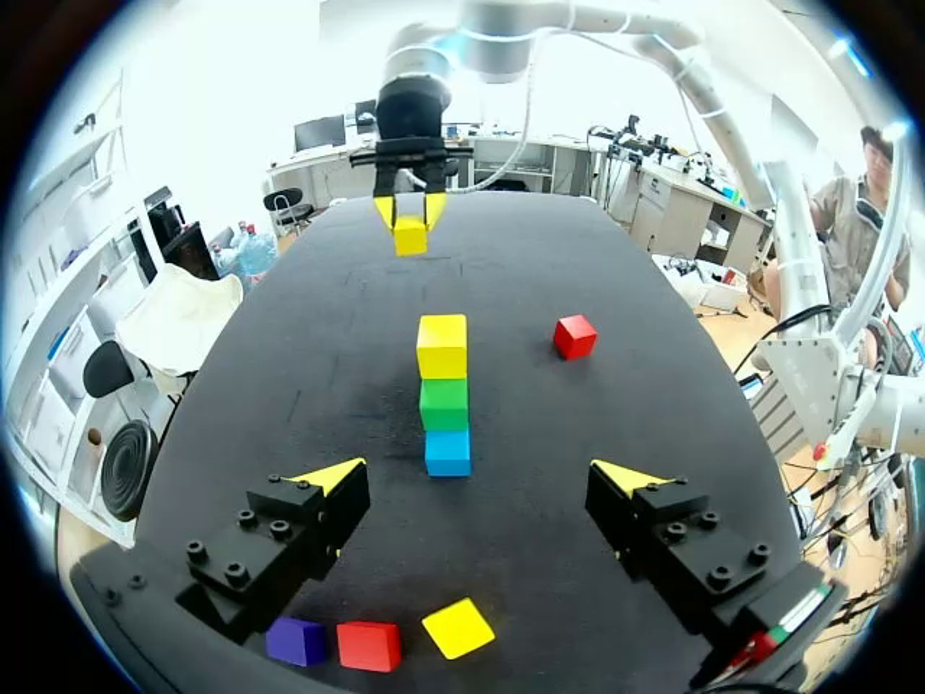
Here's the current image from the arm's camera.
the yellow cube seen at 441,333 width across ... 0.030 m
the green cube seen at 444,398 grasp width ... 0.031 m
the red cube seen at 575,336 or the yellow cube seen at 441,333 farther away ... The red cube
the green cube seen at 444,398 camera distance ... 0.195 m
